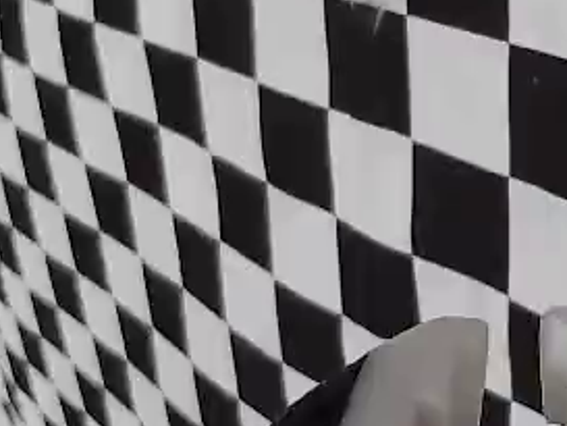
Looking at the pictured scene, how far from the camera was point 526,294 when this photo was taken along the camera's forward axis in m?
0.17

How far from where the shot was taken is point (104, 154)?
0.27m

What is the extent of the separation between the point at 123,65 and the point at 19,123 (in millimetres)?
75

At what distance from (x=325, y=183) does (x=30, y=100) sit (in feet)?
0.41

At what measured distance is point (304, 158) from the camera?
0.20 meters

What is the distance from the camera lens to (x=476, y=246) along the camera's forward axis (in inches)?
6.81

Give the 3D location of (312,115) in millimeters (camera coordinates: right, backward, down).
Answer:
(5, -195, -17)

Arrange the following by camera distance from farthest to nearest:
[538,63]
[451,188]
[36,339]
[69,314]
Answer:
[36,339] > [69,314] > [451,188] > [538,63]

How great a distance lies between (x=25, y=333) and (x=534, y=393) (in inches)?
9.40

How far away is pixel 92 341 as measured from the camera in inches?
12.82

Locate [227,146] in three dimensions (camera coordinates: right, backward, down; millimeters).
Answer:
(-11, -222, -13)

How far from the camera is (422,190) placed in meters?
0.18

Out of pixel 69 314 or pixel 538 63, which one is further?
pixel 69 314

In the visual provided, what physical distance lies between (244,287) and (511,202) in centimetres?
8.6

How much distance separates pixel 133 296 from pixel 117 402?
0.175 ft

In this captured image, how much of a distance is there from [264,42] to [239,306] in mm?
64

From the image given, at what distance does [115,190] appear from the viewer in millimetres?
274

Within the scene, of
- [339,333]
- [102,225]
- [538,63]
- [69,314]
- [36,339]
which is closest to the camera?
[538,63]

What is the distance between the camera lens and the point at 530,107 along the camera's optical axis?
0.15 meters

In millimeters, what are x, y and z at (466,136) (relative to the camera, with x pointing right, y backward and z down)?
(27, -166, -11)

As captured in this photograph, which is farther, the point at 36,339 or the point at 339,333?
the point at 36,339

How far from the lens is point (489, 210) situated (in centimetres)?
16.8

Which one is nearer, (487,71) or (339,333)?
(487,71)
